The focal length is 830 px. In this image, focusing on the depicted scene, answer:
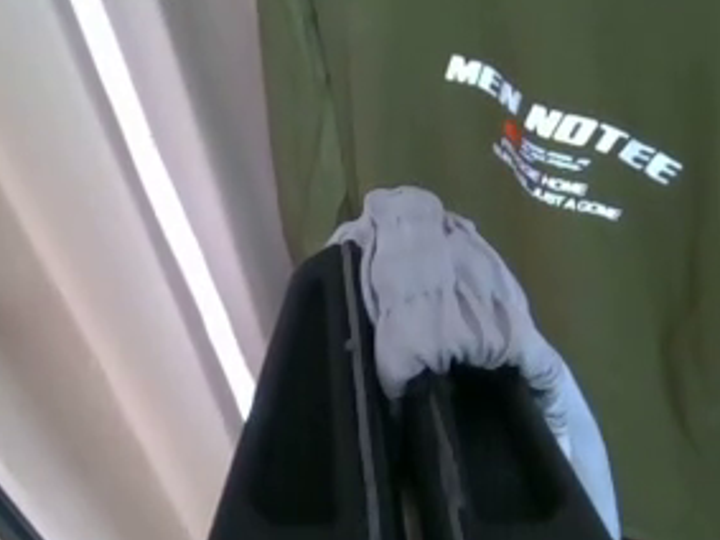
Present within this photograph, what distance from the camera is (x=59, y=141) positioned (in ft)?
1.904

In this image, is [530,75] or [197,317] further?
[197,317]

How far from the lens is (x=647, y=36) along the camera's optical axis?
0.421m

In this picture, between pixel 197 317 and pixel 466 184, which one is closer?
pixel 466 184

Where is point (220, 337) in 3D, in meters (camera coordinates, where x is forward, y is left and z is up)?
(0.733, 0.129, -0.060)

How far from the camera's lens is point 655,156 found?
0.460m

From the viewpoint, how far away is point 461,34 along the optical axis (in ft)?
1.603

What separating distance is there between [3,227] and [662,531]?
583mm

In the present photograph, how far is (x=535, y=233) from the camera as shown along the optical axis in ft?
1.797

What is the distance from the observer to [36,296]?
70.2 cm

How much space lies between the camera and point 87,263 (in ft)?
2.235

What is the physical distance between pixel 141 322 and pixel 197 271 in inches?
3.15

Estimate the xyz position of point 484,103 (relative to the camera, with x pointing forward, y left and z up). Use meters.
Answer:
(0.512, -0.073, 0.100)

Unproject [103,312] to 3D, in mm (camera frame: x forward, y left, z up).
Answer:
(726, 233, -37)

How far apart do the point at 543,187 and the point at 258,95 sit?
0.746 ft

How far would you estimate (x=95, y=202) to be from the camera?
61.9 cm

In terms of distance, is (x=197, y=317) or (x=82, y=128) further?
(x=197, y=317)

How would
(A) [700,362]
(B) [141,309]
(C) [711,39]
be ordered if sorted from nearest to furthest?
1. (C) [711,39]
2. (A) [700,362]
3. (B) [141,309]

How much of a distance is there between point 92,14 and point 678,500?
1.777ft

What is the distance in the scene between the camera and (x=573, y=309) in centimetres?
56.0

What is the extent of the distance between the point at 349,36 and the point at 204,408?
1.350 feet

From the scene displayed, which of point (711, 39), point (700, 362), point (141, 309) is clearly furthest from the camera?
point (141, 309)

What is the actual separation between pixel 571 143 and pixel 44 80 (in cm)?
33.7
